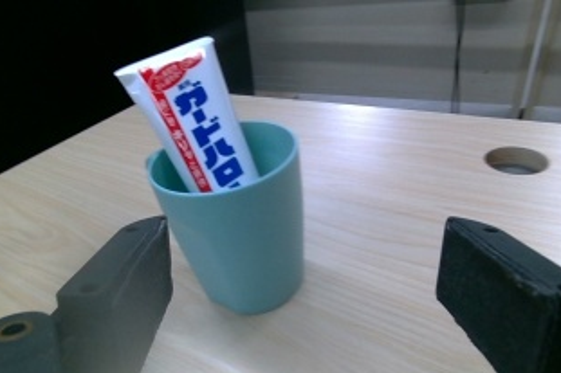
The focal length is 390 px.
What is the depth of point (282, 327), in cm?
24.2
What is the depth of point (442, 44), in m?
1.272
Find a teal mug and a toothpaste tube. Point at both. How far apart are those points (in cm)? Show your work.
Teal mug: pixel (237, 226), depth ≈ 20.2 cm
Toothpaste tube: pixel (174, 83), depth ≈ 22.5 cm
Offset in the image plane ≈ 9.0 cm
Depth offset = 22.5 - 20.2 = 2.3 cm
Total distance = √(offset in the image plane² + depth offset²) = √(9.0² + 2.3²) = 9.3 cm
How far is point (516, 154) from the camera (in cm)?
35.3
